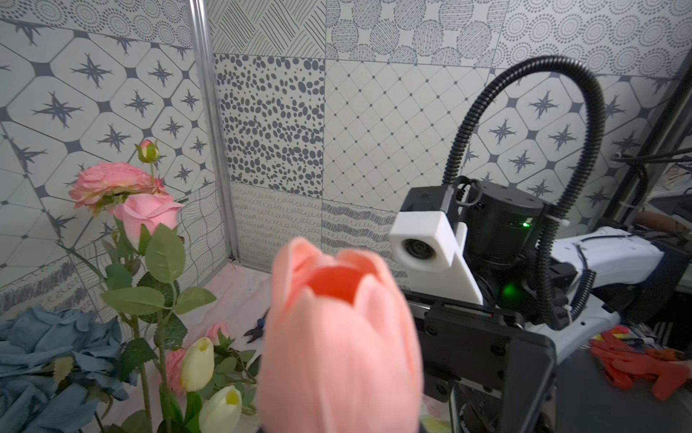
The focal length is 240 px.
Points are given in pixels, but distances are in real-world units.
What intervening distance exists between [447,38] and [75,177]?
74.4 cm

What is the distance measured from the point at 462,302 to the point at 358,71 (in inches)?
20.79

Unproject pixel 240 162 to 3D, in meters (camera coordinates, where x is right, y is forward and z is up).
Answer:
(-0.315, 0.756, 0.141)

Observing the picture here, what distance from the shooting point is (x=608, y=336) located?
642 mm

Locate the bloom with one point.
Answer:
(336, 337)

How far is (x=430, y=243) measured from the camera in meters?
0.14

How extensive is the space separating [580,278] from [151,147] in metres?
0.59

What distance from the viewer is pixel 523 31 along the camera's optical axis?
45.4 centimetres

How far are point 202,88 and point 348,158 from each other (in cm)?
44.1

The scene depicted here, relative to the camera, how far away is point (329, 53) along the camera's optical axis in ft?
1.83

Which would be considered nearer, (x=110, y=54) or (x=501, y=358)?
(x=501, y=358)

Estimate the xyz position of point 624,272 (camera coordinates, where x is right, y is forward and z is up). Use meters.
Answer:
(0.362, 0.309, -0.074)

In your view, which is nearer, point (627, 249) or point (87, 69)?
point (627, 249)

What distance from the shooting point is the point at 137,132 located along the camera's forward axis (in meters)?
0.52

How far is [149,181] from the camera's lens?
1.071 ft

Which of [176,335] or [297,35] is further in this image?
[297,35]

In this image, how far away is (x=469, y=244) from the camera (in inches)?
8.46

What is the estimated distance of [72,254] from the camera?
0.45 m
